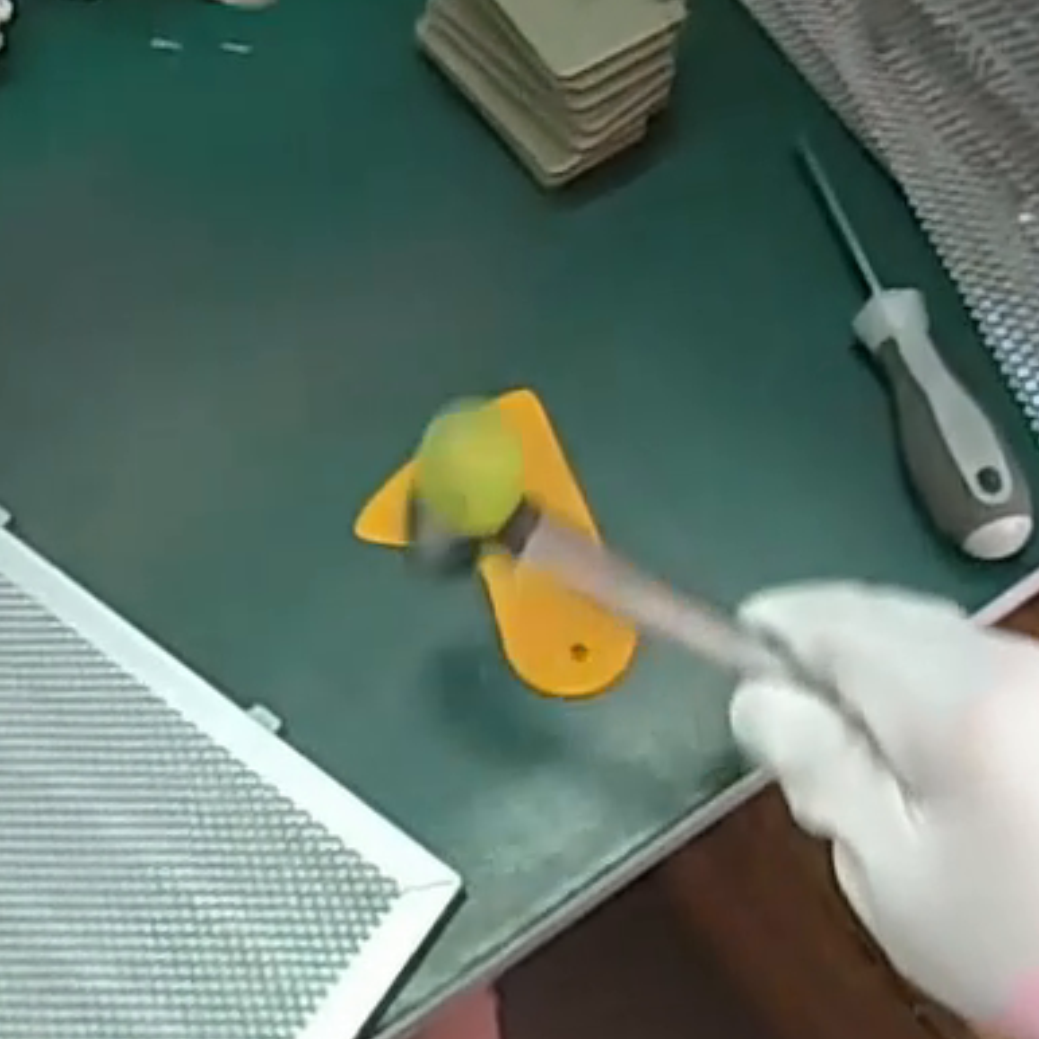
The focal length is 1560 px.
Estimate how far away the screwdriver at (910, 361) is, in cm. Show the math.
Edges: (796, 141), (1024, 551)
Actual span across the view: about 14.3 cm
Span in the image = sqrt((1024 - 796)^2 + (551 - 141)^2) = 469 px
Depth = focal length * actual span / span in the image = 1560 * 14.3 / 469 = 47.6 cm
